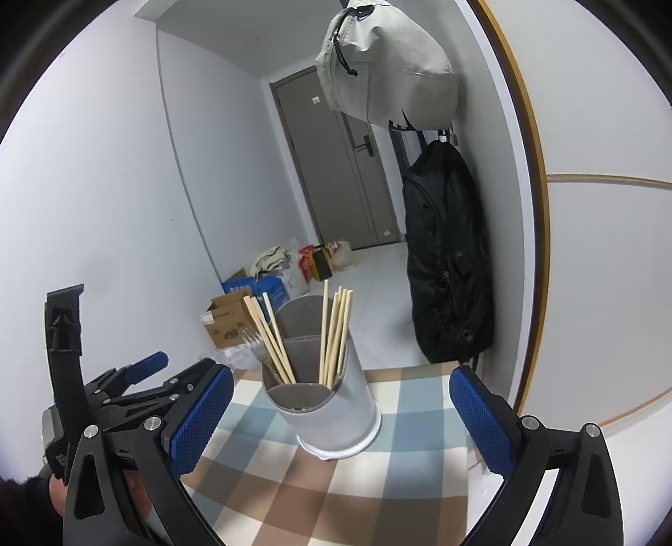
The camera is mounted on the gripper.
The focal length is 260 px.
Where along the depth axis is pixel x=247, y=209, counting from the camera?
Roughly 6 ft.
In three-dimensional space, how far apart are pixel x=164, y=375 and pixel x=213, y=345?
They're about 1 ft apart.
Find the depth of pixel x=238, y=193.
Roughly 5 ft from the viewpoint.
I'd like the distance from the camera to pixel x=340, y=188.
Estimated at 8 ft.
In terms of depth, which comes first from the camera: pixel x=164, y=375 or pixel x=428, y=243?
Closer: pixel x=428, y=243
